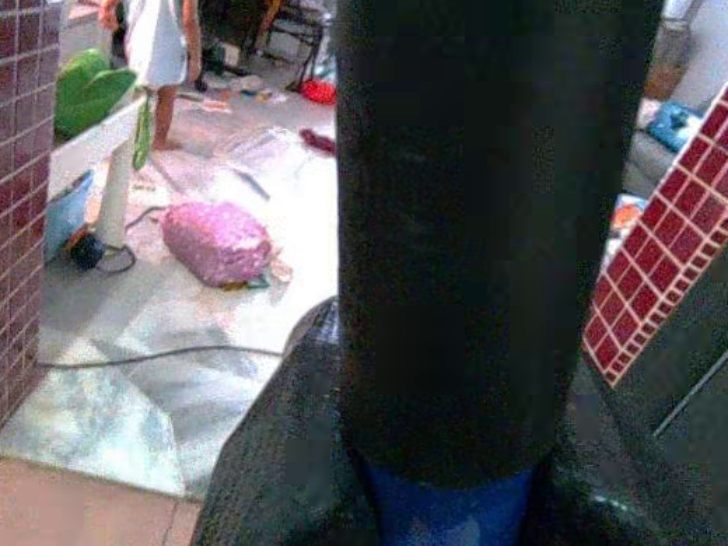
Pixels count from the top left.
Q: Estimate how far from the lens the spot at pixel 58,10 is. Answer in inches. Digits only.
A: 26.5
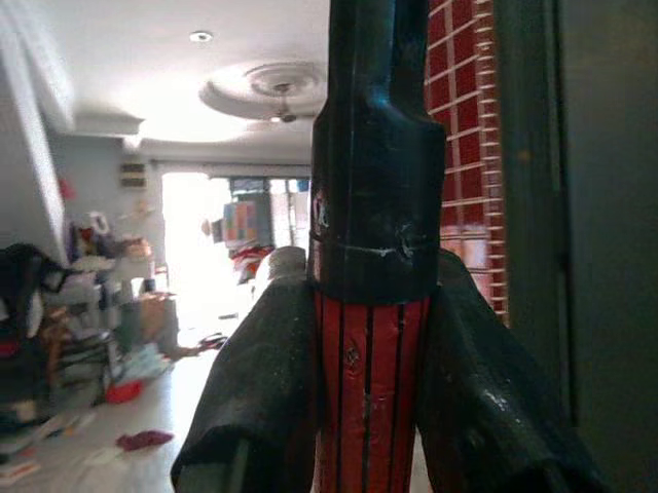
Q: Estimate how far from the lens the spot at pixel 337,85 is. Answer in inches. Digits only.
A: 2.5
